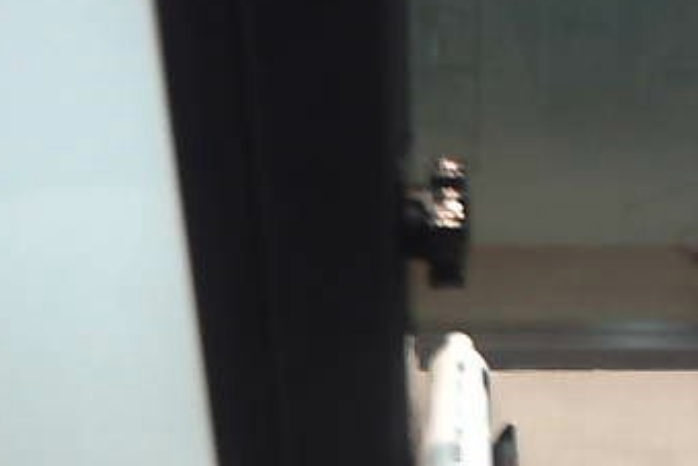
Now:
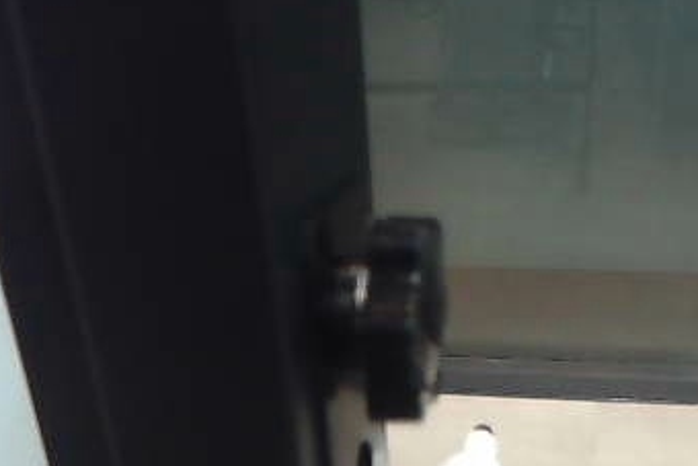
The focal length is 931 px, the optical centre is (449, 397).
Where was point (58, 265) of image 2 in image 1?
[253, 191]
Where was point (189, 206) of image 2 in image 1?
[344, 152]
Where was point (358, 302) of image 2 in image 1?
[427, 211]
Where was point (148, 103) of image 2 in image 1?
[327, 93]
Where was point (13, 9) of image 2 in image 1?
[250, 40]
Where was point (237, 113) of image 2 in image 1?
[377, 98]
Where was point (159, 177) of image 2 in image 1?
[328, 135]
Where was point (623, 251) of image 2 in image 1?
[519, 225]
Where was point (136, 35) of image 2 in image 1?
[324, 55]
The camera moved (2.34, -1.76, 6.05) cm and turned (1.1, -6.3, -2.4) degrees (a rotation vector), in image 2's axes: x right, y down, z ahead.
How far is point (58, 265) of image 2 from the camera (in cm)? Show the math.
Match in image 1: (253, 191)
Lens distortion: small
Without the rotation = (253, 191) rotated by (-1.1, 6.3, 2.4) degrees = (367, 207)
Parallax in x = 367 - 58 = 309 px
Pixels from centre = 367 - 449 = -82 px
Depth = (focal length × move right - pixels from centre × move ahead) / parallax = (931 × 2.34 - (-82) × 6.05) / 309 = (2178.54 - (-496.1)) / 309 = 2674.64 / 309 = 8.7 cm
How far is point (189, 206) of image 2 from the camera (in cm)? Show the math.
Match in image 1: (344, 152)
Lens distortion: small
Without the rotation = (344, 152) rotated by (-1.1, 6.3, 2.4) degrees = (457, 170)
Parallax in x = 457 - 189 = 268 px
Pixels from centre = 457 - 449 = 8 px
Depth = (focal length × move right - pixels from centre × move ahead) / parallax = (931 × 2.34 - 8 × 6.05) / 268 = (2178.54 - 48.4) / 268 = 2130.14 / 268 = 7.9 cm
